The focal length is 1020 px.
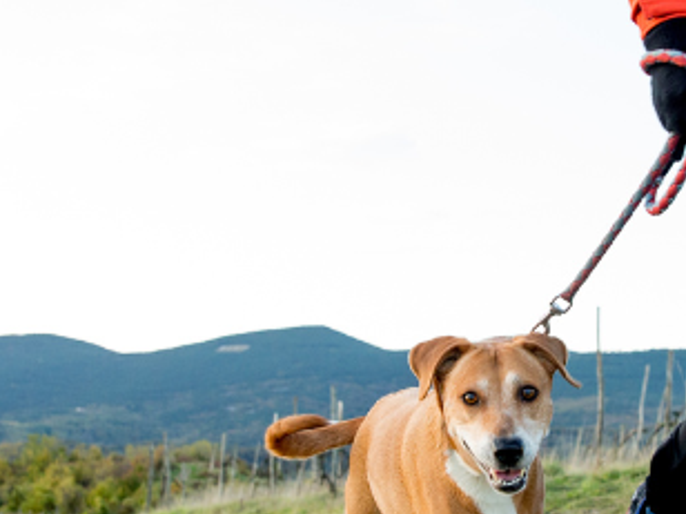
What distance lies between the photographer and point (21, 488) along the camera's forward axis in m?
41.3

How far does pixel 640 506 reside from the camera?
9.45 feet

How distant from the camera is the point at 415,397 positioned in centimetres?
424

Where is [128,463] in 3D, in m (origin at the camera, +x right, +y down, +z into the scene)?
(-8.78, 8.71, 43.64)

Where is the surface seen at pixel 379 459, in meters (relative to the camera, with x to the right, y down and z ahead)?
(0.15, 0.79, 3.92)

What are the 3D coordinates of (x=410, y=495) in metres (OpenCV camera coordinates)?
(0.24, 0.82, 3.47)

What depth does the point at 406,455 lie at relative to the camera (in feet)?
11.7

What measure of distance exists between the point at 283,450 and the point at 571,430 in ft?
44.1

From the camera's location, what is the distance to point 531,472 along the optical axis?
130 inches

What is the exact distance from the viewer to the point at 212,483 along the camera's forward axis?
3039 cm

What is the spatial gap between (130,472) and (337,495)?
26.3 m

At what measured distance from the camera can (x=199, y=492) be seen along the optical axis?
27001 mm

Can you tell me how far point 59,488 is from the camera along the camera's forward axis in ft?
131

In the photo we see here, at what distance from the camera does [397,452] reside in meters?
3.72
